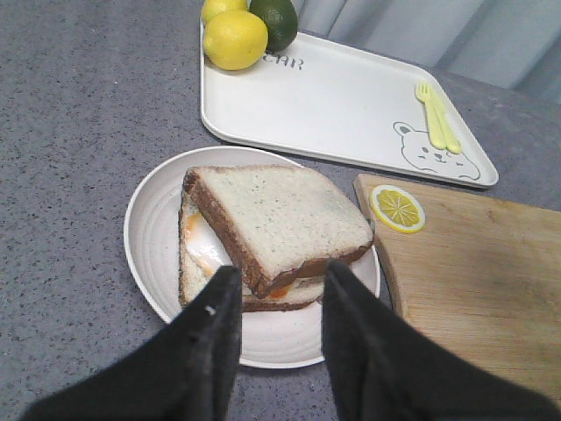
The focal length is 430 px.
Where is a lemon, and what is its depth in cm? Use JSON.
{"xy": [398, 210], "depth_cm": 41.2}
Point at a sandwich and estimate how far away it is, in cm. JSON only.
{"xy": [273, 221], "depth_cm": 30.3}
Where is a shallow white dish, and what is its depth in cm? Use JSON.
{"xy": [279, 339], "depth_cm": 29.9}
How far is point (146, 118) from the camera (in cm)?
40.9
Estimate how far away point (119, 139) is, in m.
0.380
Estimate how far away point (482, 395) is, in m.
0.062
